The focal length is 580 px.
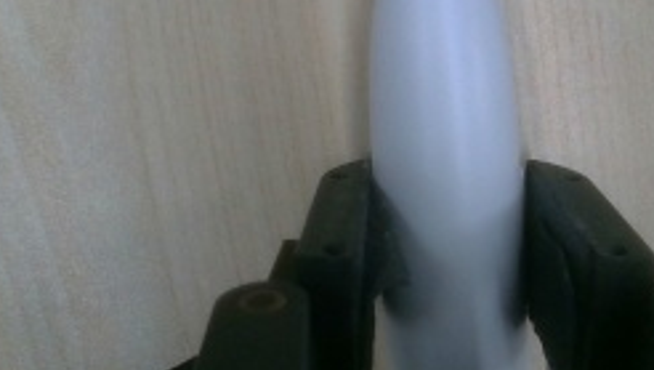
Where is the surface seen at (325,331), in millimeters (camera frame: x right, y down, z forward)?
(0, 18, 73)

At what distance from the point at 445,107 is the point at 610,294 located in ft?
0.11

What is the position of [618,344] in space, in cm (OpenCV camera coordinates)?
(3.6, 2.0, 6.8)

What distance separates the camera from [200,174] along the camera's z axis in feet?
0.37

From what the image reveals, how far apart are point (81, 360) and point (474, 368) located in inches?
3.13

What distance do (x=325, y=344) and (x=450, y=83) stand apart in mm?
40

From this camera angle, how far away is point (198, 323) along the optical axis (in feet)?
0.39

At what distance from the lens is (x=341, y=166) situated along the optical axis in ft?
0.35

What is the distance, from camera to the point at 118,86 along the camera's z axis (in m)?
0.11

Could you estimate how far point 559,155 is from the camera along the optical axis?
0.11 meters

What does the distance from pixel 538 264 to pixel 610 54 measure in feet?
0.15

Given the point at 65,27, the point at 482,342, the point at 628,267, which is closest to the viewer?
the point at 628,267

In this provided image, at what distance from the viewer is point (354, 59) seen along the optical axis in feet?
0.35

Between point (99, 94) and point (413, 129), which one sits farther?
point (99, 94)

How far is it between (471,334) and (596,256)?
26mm

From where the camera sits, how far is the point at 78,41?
0.11m

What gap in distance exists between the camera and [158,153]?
0.11m

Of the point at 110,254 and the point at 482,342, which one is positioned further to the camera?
the point at 110,254

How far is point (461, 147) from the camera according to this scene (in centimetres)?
8.3

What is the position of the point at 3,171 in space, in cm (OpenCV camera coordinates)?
(-5.9, -0.3, 11.4)

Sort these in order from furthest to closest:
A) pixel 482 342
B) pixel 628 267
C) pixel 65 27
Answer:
pixel 65 27
pixel 482 342
pixel 628 267

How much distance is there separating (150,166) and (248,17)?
0.03 meters

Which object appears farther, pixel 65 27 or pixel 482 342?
pixel 65 27
